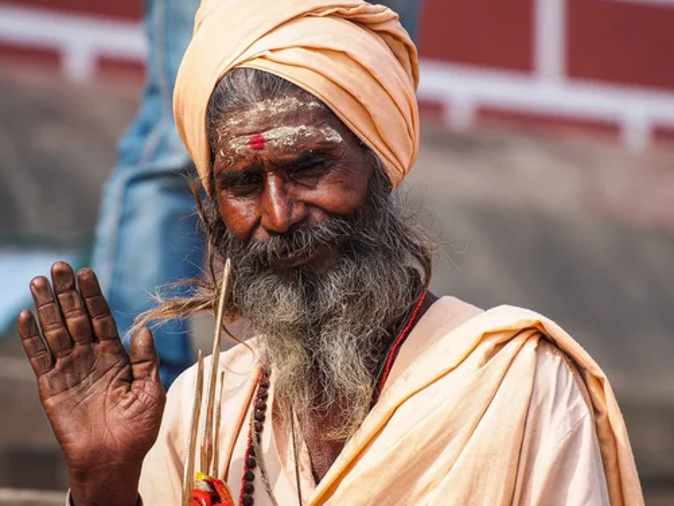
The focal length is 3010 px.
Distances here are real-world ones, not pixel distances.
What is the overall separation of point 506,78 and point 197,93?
7.98m

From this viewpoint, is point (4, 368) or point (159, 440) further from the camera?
point (4, 368)

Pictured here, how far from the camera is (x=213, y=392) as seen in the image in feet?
20.8

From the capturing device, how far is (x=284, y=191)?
254 inches

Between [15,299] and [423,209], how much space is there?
15.0 ft

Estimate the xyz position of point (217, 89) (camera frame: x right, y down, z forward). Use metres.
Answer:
(-0.26, -0.36, 6.62)

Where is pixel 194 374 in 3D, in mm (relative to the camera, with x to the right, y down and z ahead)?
(-325, 278, 6860)

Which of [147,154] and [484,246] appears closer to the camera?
[147,154]

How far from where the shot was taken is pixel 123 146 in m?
9.02

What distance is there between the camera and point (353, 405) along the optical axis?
6488 mm

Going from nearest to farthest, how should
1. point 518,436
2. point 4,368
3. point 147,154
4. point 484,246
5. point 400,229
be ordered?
point 518,436 < point 400,229 < point 147,154 < point 4,368 < point 484,246

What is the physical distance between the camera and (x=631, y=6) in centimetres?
1508

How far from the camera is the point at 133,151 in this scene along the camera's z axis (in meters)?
8.92

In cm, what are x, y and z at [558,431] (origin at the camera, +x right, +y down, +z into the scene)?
(43, 34, 577)

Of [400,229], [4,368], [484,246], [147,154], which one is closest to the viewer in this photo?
[400,229]

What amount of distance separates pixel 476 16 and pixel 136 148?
5.66 metres

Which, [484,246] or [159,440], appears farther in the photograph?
[484,246]

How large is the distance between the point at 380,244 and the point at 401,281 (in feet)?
0.32

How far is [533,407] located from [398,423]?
12.2 inches

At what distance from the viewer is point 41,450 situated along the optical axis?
10.2m

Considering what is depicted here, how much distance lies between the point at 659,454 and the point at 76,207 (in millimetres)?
2660

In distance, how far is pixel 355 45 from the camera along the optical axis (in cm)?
659

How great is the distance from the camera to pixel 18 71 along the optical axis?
12.7 m
